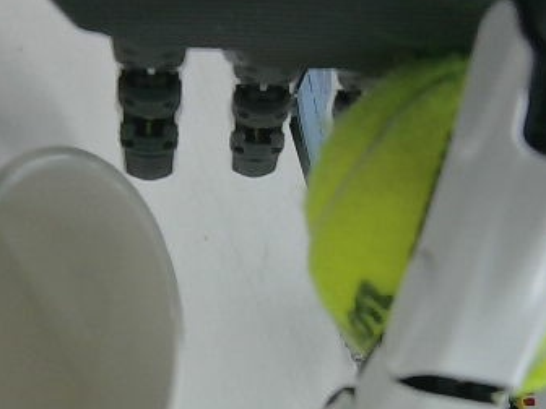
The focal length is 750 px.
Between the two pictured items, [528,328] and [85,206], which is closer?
[528,328]

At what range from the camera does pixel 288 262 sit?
567 mm

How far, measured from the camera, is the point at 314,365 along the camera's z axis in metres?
0.60

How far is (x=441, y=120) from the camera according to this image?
10.2 centimetres

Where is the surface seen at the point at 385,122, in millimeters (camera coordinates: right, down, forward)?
(16, -12, 107)

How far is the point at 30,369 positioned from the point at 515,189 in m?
0.20

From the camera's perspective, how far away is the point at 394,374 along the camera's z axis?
0.314ft

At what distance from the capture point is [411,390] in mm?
95

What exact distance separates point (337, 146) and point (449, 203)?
0.112 ft

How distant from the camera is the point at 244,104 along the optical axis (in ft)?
0.58

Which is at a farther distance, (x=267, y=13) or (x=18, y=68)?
(x=18, y=68)

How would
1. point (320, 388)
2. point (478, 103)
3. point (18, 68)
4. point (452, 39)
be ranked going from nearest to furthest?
point (478, 103)
point (452, 39)
point (18, 68)
point (320, 388)

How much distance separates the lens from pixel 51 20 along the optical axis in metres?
0.33

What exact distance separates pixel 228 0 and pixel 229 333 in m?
0.39

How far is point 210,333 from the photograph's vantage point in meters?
0.44

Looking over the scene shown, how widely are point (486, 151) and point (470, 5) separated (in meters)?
0.02

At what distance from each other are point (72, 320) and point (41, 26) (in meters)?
0.14

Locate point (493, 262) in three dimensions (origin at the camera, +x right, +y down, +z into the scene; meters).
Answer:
(0.025, 0.006, 0.083)

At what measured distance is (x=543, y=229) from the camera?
0.263 feet

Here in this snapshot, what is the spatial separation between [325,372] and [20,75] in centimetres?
39.8

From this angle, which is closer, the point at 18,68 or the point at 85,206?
the point at 85,206

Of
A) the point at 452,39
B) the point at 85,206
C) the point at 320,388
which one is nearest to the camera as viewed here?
the point at 452,39

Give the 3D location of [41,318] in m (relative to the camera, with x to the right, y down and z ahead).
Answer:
(-0.075, 0.037, 0.244)
